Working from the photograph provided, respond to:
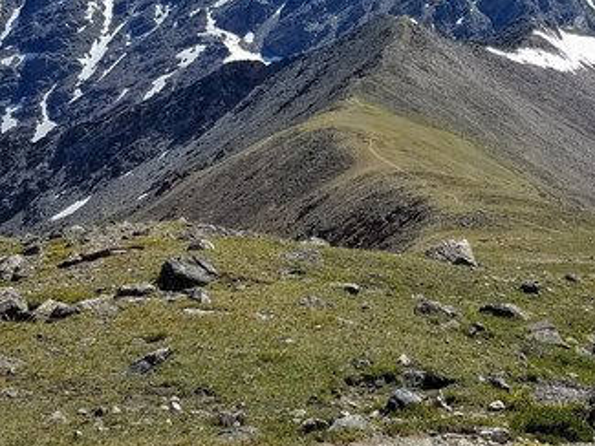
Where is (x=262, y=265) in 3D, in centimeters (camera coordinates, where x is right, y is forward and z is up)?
(-141, 4122, -179)

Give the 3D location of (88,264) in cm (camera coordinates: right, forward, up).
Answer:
(-867, 4198, -173)

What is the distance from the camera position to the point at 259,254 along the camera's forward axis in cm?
4317

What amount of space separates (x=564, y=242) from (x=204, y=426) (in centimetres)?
5591

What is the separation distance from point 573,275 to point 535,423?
31055 mm

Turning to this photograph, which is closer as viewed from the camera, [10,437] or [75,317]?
[10,437]

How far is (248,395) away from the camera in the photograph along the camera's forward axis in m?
26.7

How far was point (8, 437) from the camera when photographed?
78.0 ft

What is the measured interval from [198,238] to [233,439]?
76.7 ft

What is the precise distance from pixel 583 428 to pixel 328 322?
10719 millimetres

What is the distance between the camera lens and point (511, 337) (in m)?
33.5

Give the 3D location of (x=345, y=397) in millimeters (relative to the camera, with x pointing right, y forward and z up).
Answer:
(1304, 26710, -4732)

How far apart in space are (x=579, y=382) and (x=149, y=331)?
44.7 feet

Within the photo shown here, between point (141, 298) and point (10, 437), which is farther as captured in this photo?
point (141, 298)

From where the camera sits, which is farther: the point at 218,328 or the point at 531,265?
the point at 531,265

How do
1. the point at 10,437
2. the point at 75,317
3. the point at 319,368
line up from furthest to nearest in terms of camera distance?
the point at 75,317, the point at 319,368, the point at 10,437

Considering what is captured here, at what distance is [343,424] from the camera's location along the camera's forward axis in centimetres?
2442

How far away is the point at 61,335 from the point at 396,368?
11.2m

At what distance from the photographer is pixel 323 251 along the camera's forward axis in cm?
4501

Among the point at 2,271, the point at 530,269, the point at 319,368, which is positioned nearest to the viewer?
the point at 319,368

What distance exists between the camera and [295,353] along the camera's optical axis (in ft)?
97.2

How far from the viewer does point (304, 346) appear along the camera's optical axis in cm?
3035

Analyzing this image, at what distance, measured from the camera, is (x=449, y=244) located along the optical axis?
5589 centimetres
